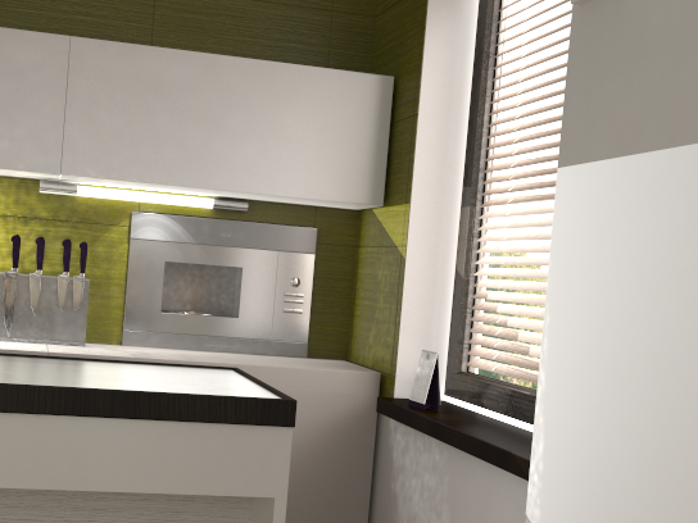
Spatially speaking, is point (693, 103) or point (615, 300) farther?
point (615, 300)

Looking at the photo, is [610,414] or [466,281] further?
[466,281]

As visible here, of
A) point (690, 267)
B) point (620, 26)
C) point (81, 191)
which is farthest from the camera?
point (81, 191)

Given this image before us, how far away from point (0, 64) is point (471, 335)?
5.49 feet

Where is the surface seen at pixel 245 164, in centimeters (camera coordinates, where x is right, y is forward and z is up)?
(-34, 369, 31)

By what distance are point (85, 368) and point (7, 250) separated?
4.66 feet

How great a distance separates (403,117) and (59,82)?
110 cm

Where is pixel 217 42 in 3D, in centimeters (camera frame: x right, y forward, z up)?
(-46, 400, 76)

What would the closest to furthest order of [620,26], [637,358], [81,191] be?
[637,358] → [620,26] → [81,191]

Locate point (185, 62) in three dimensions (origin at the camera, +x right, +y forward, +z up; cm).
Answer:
(-52, 364, 63)

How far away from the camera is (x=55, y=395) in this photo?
6.86 ft

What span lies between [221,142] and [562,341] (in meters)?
1.71

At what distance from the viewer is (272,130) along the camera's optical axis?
3.72 metres

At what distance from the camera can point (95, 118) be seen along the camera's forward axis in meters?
3.56

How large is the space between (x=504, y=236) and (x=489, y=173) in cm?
27

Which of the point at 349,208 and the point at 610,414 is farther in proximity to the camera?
the point at 349,208

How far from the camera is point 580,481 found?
216 centimetres

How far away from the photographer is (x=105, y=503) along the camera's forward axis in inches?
91.5

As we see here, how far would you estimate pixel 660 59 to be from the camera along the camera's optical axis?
2.03 meters

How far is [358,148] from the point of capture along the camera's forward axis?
380 centimetres

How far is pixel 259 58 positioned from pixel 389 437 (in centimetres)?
142

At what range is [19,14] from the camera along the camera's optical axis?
382 centimetres

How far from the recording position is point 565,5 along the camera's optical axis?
11.9 m
